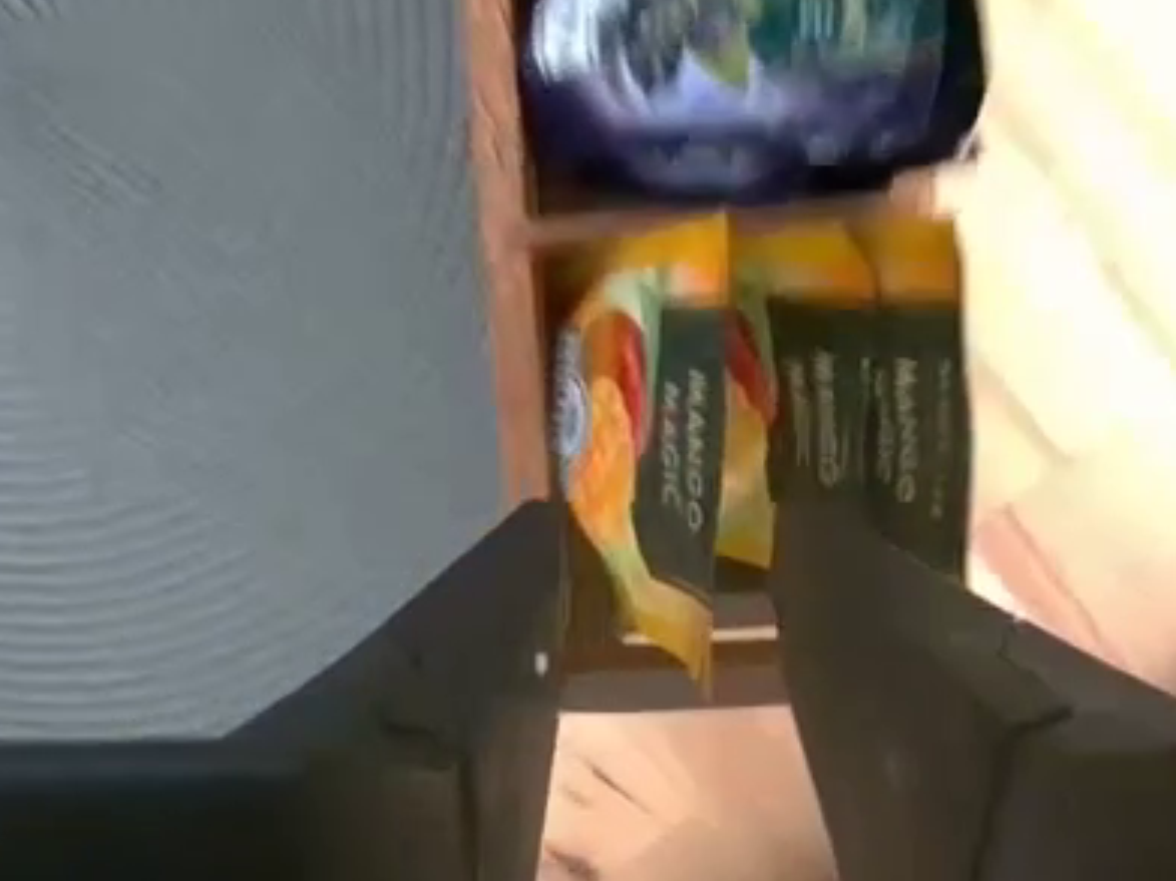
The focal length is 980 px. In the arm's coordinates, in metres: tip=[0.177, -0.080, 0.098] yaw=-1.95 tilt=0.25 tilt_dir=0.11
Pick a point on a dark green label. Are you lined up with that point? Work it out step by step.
Dark green label: at (675, 491)
Where the gripper would land: (684, 475)
Error right in the picture ≈ -0.001 m
Error up in the picture ≈ -0.003 m
Picture right, in the arm's axes = (cos(yaw), sin(yaw)) = (cos(-1.95), sin(-1.95)) = (-0.370, -0.929)
Picture up, in the arm's axes = (-sin(yaw), cos(yaw)) = (0.929, -0.370)
Move = error right × picture right + error up × picture up = -0.001 × (-0.370, -0.929) + (-0.003) × (0.929, -0.370) = (-0.002, 0.002) m
Goal = tip + move = (0.177, -0.080) + (-0.002, 0.002) = (0.175, -0.078) m
Length of the move = √((-0.002)² + 0.002²) = 0.003 m
Lined up (within 0.02 m)? 0.003 < 0.02, so yes
